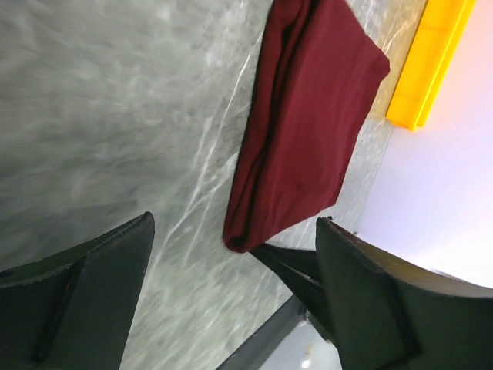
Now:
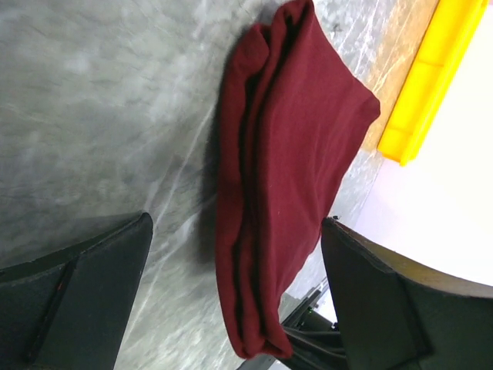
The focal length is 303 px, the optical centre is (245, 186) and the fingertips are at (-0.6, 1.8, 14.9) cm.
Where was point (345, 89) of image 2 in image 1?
[358, 45]
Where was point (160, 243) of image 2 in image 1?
[211, 175]
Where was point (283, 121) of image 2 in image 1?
[307, 70]
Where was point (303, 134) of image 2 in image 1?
[324, 85]
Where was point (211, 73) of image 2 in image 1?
[248, 28]
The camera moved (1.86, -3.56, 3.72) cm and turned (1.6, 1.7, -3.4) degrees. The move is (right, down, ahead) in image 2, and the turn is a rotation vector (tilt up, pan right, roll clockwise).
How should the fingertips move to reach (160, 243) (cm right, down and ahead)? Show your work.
In image 1: (211, 175)
Lens distortion: small
Corrected for the turn = (211, 175) rotated by (-1.6, -1.7, 3.4) degrees = (202, 181)
Parallax in y = 181 − 243 = -62 px
Pixels from centre = 181 − 186 = -5 px
Depth = (focal length × move down − pixels from centre × move ahead) ÷ parallax = (303 × (-3.56) − (-5) × 3.72) ÷ (-62) = (-1078.68 − (-18.6)) ÷ (-62) = -1060.08 ÷ (-62) = 17.1 cm
Right of the camera = (x − centre x) × depth ÷ focal length = (160 − 245) × 17.1 ÷ 303 = -4.8 cm
Down from the camera = (y − centre y) × depth ÷ focal length = (243 − 186) × 17.1 ÷ 303 = 3.2 cm
From the fingertips = (right, down, depth) − fingertips = (-4.8, 3.2, 17.1) − (-0.6, 1.8, 14.9) = (-4.2, 1.4, 2.2) cm
Would the fingertips close on that exact spot? no
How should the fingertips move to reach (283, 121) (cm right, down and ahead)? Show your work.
In image 1: (307, 70)
Lens distortion: small
Corrected for the turn = (307, 70) rotated by (-1.6, -1.7, 3.4) degrees = (304, 84)
Parallax in y = 84 − 121 = -37 px
Pixels from centre = 84 − 186 = -102 px
Depth = (focal length × move down − pixels from centre × move ahead) ÷ parallax = (303 × (-3.56) − (-102) × 3.72) ÷ (-37) = (-1078.68 − (-379.44)) ÷ (-37) = -699.24 ÷ (-37) = 18.9 cm
Right of the camera = (x − centre x) × depth ÷ focal length = (283 − 245) × 18.9 ÷ 303 = 2.4 cm
Down from the camera = (y − centre y) × depth ÷ focal length = (121 − 186) × 18.9 ÷ 303 = -4.1 cm
From the fingertips = (right, down, depth) − fingertips = (2.4, -4.1, 18.9) − (-0.6, 1.8, 14.9) = (3.0, -5.9, 4.0) cm
Would the fingertips close on that exact spot? no
